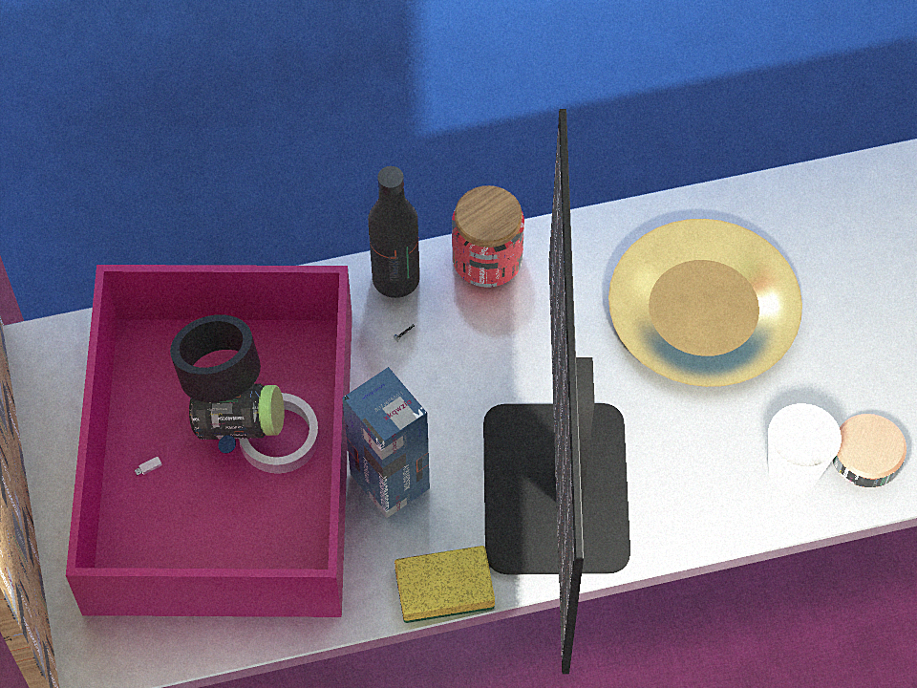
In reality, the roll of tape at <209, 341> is 9 cm wide.
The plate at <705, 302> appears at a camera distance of 271 cm.
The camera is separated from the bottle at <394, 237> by 259 cm.
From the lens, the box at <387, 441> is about 240 cm away.
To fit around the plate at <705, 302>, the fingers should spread 24 cm.
